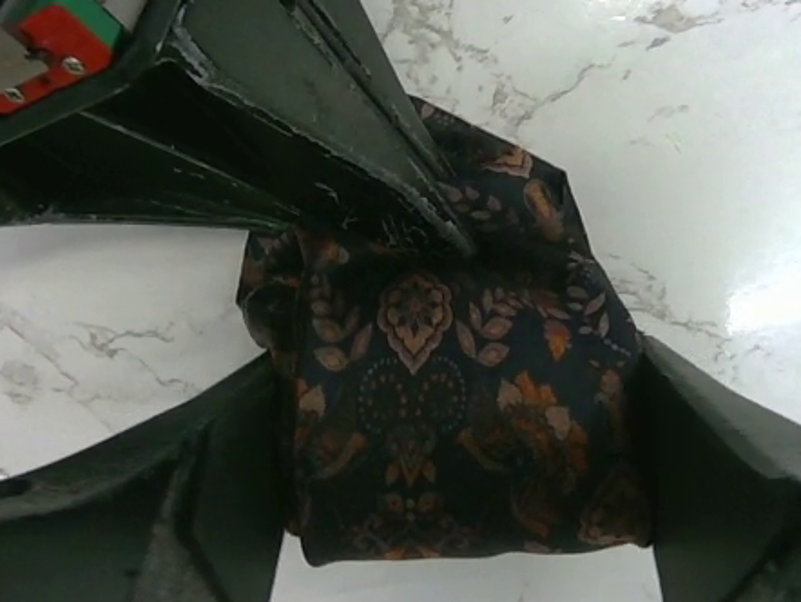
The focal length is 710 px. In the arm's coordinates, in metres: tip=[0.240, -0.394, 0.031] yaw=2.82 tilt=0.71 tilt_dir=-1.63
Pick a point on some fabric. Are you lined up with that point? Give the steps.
Fabric: at (453, 412)
Spot straight below the gripper: (466, 354)
Gap right in the image ~ 0.006 m
Gap up in the image ~ 0.001 m
Image right, in the arm's axes = (cos(yaw), sin(yaw)) = (cos(2.82), sin(2.82)) = (-0.949, 0.316)
Image up, in the arm's axes = (-sin(yaw), cos(yaw)) = (-0.316, -0.949)
Move = gap right * image right + gap up * image up = 0.006 * (-0.949, 0.316) + 0.001 * (-0.316, -0.949) = (-0.006, 0.001) m
Goal = tip + move = (0.240, -0.394) + (-0.006, 0.001) = (0.234, -0.393) m
Distance to move = sqrt((-0.006)**2 + 0.001**2) = 0.006 m
Lined up (within 0.02 m)? 0.006 < 0.02, so yes
